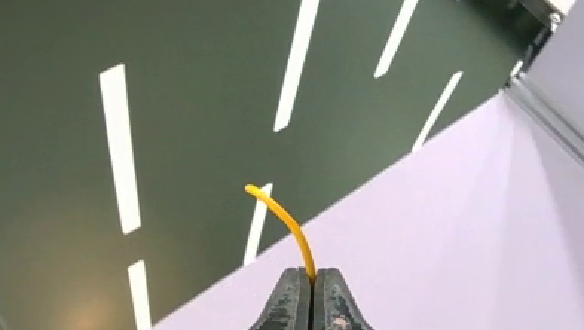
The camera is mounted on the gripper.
The distance from the camera to pixel (49, 67) is 109.8 cm.
Between pixel (537, 91) and pixel (79, 11), the nearer to the camera turns out to be pixel (537, 91).
By my estimate, pixel (226, 299) is 78.1 cm from the camera.
From the viewpoint of this photo, pixel (448, 205) is 90.1 cm away.
By my estimate, pixel (78, 52) is 112.6 cm from the camera.
The picture puts pixel (390, 202) at a depth of 88.9 cm.
The 3D distance between pixel (49, 67) and pixel (537, 91) comes to 79.9 cm.
The Euclidean distance from pixel (390, 202) to pixel (78, 52) measures 60.7 cm.
